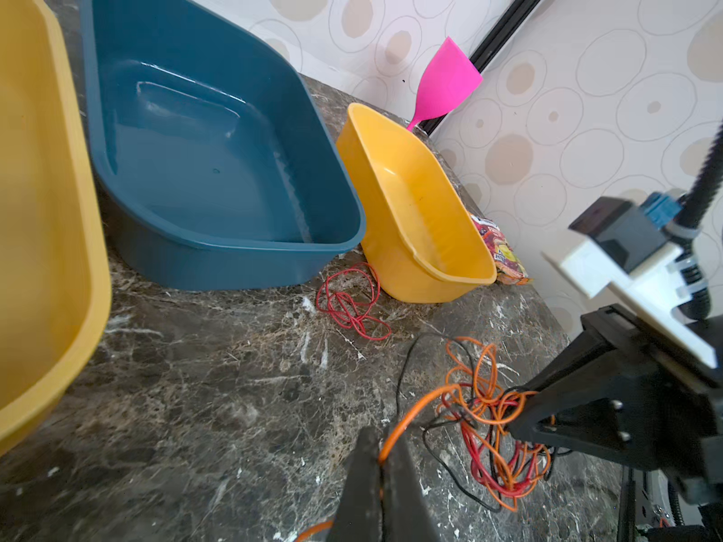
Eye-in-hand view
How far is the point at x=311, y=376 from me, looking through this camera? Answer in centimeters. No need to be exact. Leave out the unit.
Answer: 22
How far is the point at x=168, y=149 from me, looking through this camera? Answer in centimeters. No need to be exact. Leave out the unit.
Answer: 25
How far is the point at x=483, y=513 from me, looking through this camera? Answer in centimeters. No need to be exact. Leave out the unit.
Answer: 24
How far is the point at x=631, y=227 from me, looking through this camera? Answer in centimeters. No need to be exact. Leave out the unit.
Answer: 14
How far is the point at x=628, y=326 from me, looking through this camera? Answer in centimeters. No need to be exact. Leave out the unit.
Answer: 19
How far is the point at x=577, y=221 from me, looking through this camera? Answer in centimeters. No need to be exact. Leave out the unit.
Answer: 17
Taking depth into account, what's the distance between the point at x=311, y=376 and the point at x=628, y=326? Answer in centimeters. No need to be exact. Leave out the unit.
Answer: 22
